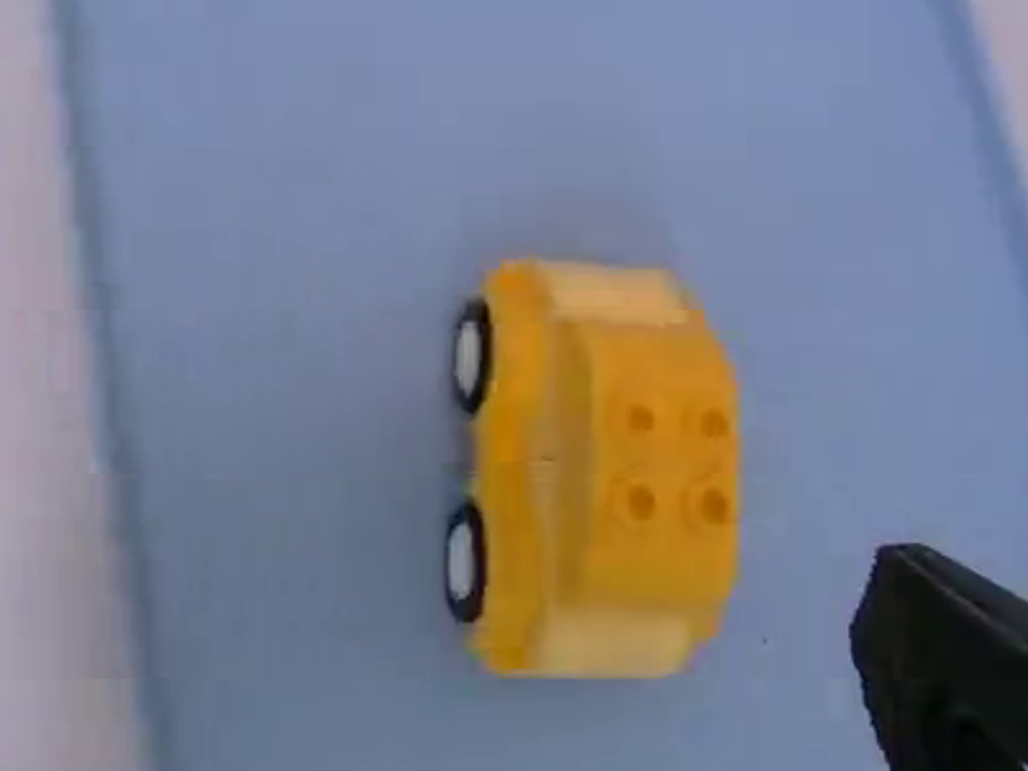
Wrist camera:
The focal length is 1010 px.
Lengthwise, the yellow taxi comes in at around 9.1 centimeters.
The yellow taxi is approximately 6.0 centimeters in width.
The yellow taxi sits 20.0 centimeters from the camera.
